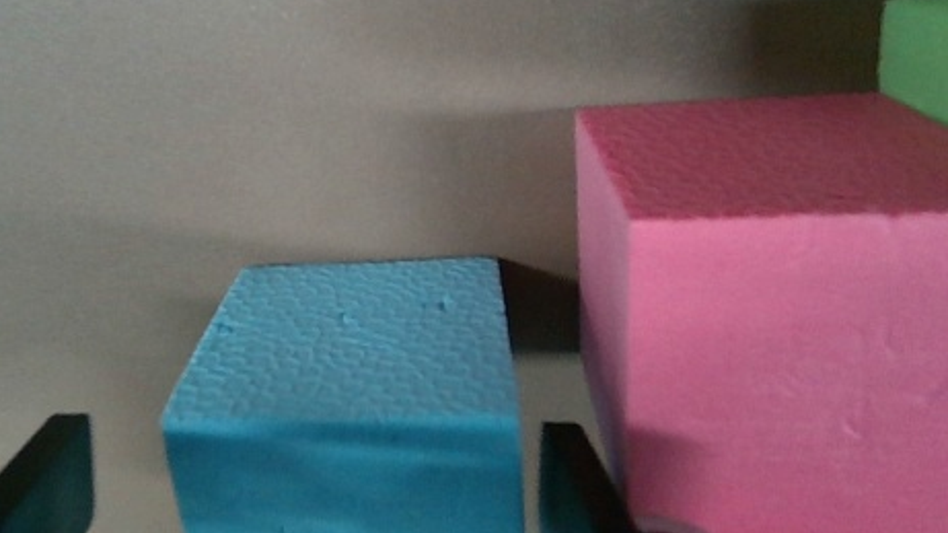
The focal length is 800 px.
sideways offset the pink block near 800,262 vs gripper
(Unit: cm) Roughly is fine. Number only. Positive means left.

-7

How much should the hand move in the plane normal to the approach direction to point right at the green block near 946,42, in cm? Roughly is fine. Number only. Count left and up as positive.

[-11, +9]

For the TCP to reach the light blue block near 344,412, what translation is needed in the TCP frame, in cm? Roughly is fine. Number only. Use signs: + is left and up and forward.

[-1, +2, -3]

In the gripper frame, where vertically is the pink block near 800,262 compared with the gripper's line of pointing, in cm? Roughly is fine. Number only. Use signs: + is up.

+5

